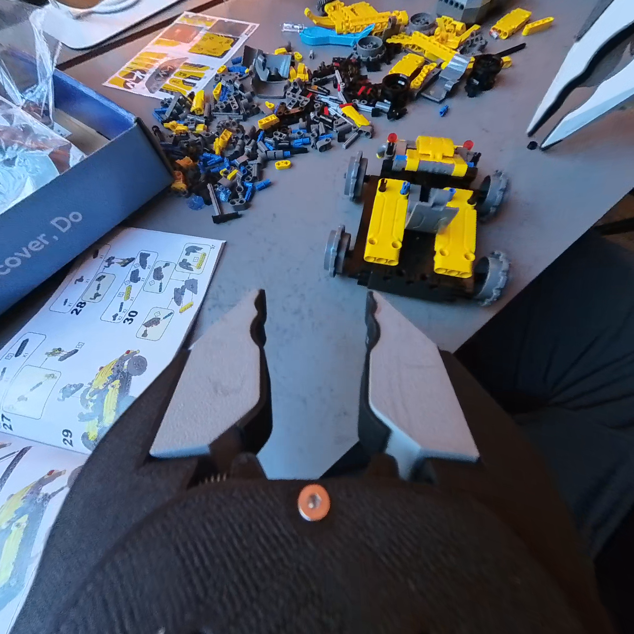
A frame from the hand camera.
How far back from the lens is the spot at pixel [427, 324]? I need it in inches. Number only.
8.0

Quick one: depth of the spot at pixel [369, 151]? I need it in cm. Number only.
27.4

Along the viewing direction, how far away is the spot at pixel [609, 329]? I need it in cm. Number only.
30.3

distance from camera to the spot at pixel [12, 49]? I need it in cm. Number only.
23.5

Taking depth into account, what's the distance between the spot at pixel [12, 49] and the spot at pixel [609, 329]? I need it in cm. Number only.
65.6

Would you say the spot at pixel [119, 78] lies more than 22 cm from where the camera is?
Yes

